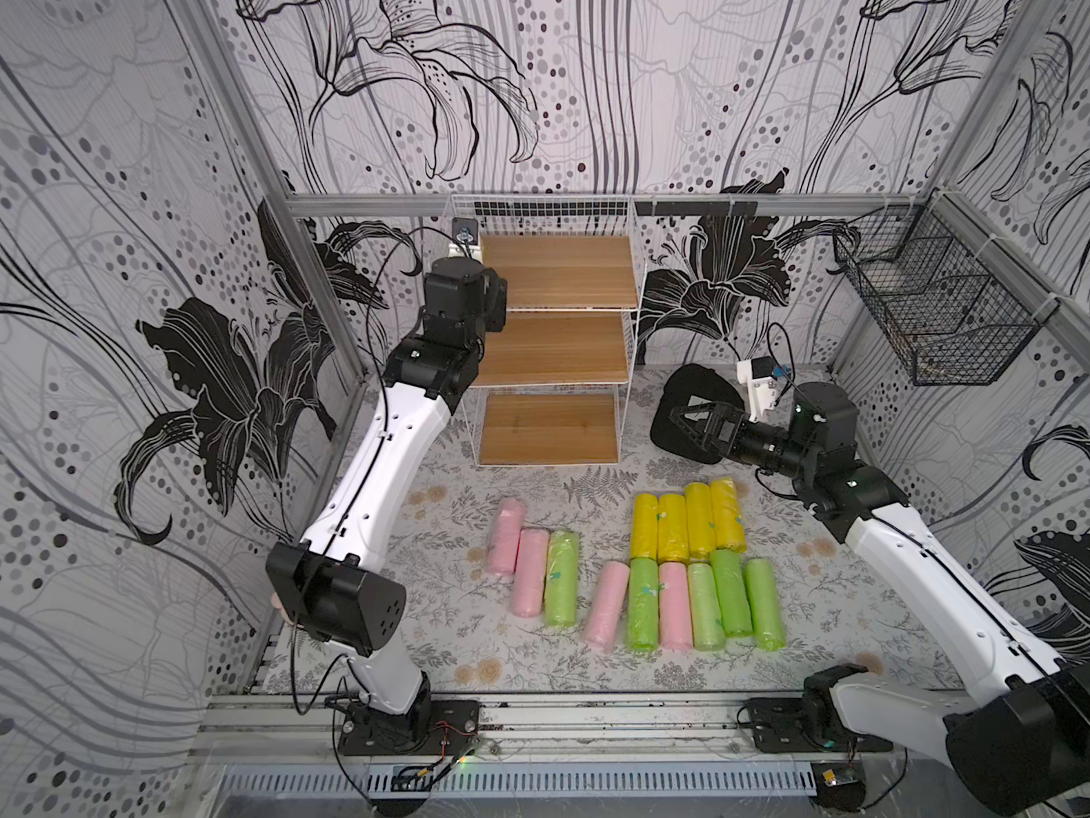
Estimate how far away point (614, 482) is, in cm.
103.5
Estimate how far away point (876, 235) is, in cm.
99.7
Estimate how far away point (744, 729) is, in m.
0.745
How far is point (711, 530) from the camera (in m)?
0.924
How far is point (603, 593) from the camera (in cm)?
85.8
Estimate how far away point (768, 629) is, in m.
0.812
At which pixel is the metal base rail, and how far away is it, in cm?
(661, 745), 74.3 cm
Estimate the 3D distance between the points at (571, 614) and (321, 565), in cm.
45.0
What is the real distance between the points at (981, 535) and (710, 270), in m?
0.682
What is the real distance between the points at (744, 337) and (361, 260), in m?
0.881
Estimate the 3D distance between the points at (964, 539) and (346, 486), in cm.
99.5
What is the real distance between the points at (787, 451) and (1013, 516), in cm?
45.7
